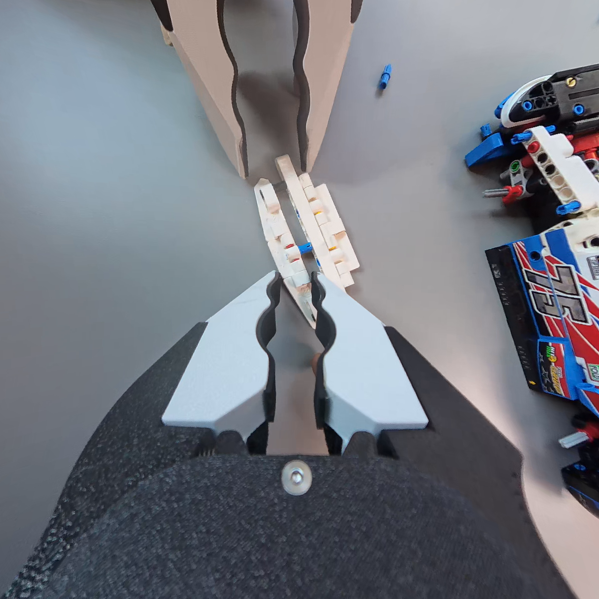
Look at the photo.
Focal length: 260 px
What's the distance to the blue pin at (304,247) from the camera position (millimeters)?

154 mm.

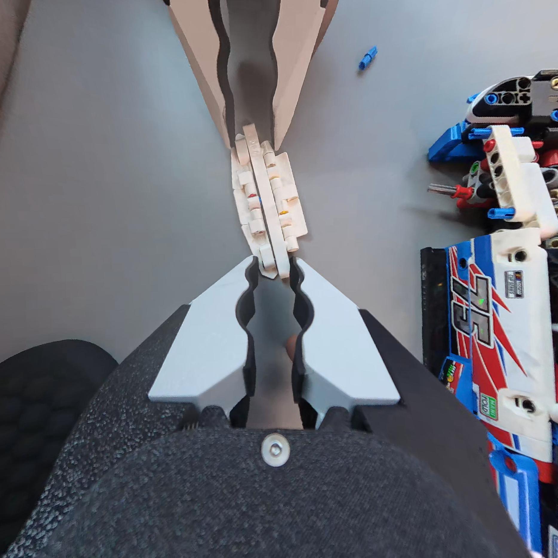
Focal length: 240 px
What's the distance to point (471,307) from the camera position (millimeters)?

126 mm.

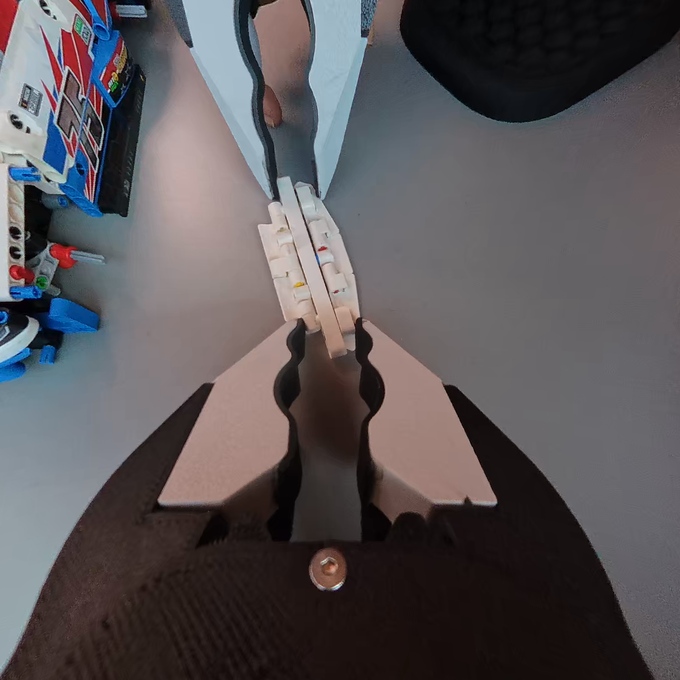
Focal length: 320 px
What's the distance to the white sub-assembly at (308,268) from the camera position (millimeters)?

160 mm.

